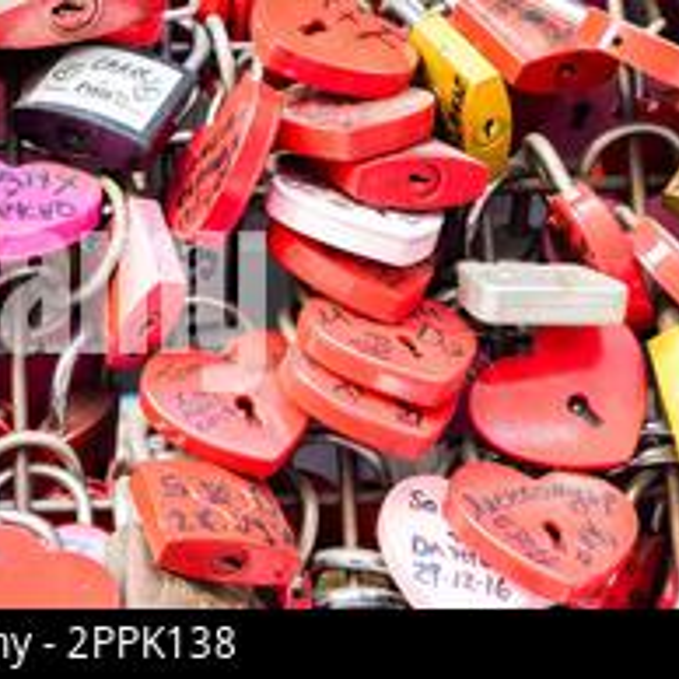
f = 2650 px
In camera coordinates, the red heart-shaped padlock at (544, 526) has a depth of 23 in.
